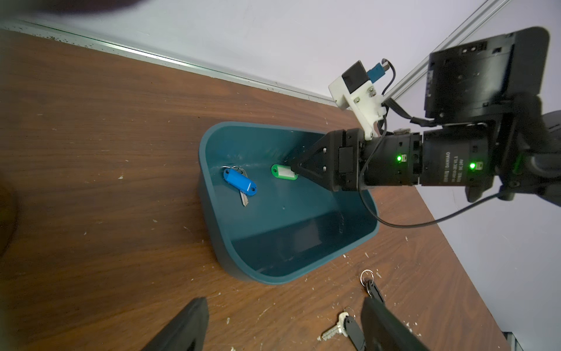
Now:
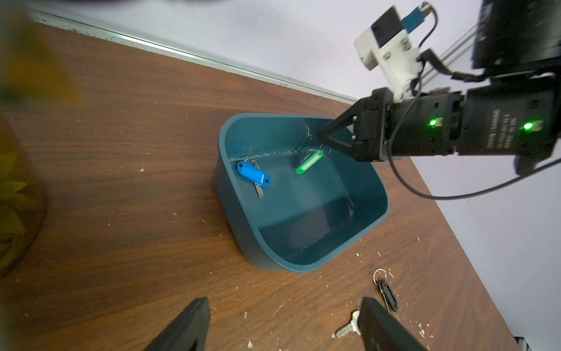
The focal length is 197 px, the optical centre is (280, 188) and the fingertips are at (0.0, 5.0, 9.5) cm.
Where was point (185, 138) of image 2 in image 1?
[167, 144]
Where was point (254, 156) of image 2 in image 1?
[242, 164]
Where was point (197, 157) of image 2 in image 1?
[179, 163]
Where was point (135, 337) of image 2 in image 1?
[111, 348]
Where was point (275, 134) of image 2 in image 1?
[260, 144]
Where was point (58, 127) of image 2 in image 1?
[32, 135]
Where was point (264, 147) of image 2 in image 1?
[251, 156]
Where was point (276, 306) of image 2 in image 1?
[260, 311]
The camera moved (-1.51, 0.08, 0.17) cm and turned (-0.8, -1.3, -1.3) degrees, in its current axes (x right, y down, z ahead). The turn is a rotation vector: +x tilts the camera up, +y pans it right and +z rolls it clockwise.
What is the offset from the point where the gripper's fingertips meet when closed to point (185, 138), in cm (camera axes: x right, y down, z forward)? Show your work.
Match in image 1: (167, 144)
Lens distortion: small
Corrected for the turn = (167, 144) rotated by (0.8, 1.3, 1.3) degrees = (174, 139)
Disparity in x = 174 - 185 = -11 px
Pixels from centre = 174 - 280 = -106 px
Depth = (focal length * move right - pixels from centre * move ahead) / disparity = (197 * (-1.51) - (-106) * 0.17) / (-11) = (-297.47 - (-18.02)) / (-11) = -279.45 / (-11) = 25.4 cm
Right of the camera: about -12.3 cm
Down from the camera: about -6.1 cm
Offset = (right, down, depth) - fingertips = (-12.3, -6.1, 25.4) - (0.0, 5.0, 9.5) = (-12.3, -11.1, 15.9) cm
Between the fingers? no
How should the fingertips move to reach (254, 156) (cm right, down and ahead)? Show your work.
Match in image 1: (242, 164)
Lens distortion: small
Corrected for the turn = (242, 164) rotated by (0.8, 1.3, 1.3) degrees = (247, 161)
Disparity in x = 247 - 254 = -7 px, too small to triangulate
Estimated depth: about 28.5 cm
Right of the camera: about -3.8 cm
Down from the camera: about -4.4 cm
Offset = (right, down, depth) - fingertips = (-3.8, -4.4, 28.5) - (0.0, 5.0, 9.5) = (-3.8, -9.4, 19.0) cm
Between the fingers? no
